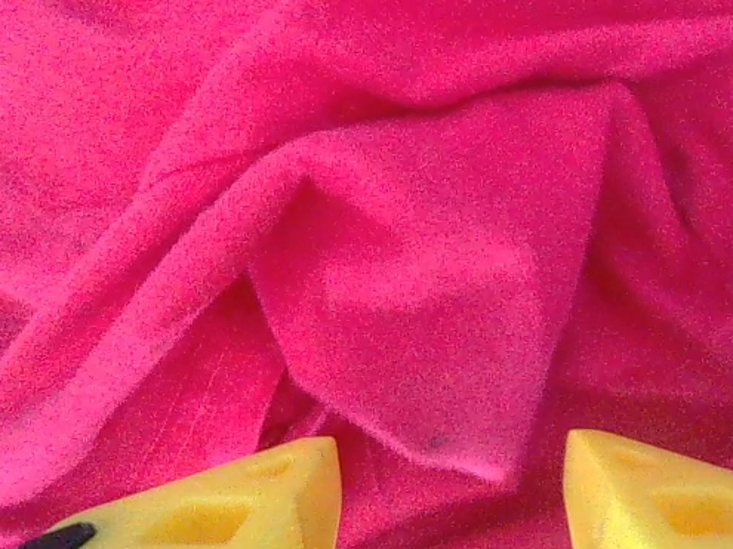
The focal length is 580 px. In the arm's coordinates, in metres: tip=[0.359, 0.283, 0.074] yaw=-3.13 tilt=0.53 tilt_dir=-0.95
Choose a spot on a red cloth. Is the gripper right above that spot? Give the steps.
Red cloth: at (624, 93)
Where the gripper would land: (468, 443)
Gap right in the image ≈ 0.027 m
Gap up in the image ≈ 0.064 m
Image right, in the arm's axes = (cos(yaw), sin(yaw)) = (cos(-3.13), sin(-3.13)) = (-1.000, -0.012)
Image up, in the arm's axes = (-sin(yaw), cos(yaw)) = (0.012, -1.000)
Move = gap right × image right + gap up × image up = 0.027 × (-1.000, -0.012) + 0.064 × (0.012, -1.000) = (-0.026, -0.064) m
New position = tip + move = (0.359, 0.283) + (-0.026, -0.064) = (0.333, 0.219) m
Length of the move = √((-0.026)² + (-0.064)²) = 0.069 m
Lined up (within 0.02 m)? 0.069 ≥ 0.02, so no
